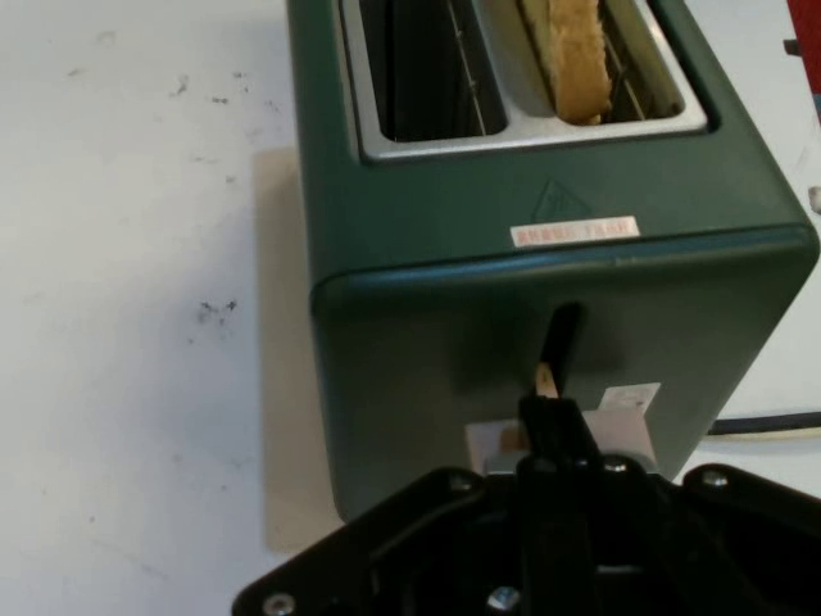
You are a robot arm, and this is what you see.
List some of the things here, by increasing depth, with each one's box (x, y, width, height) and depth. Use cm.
green toaster: [289, 0, 529, 518], 18.7 cm
bread slice: [521, 0, 91, 124], 19.7 cm
black power cord: [708, 411, 113, 25], 34.5 cm

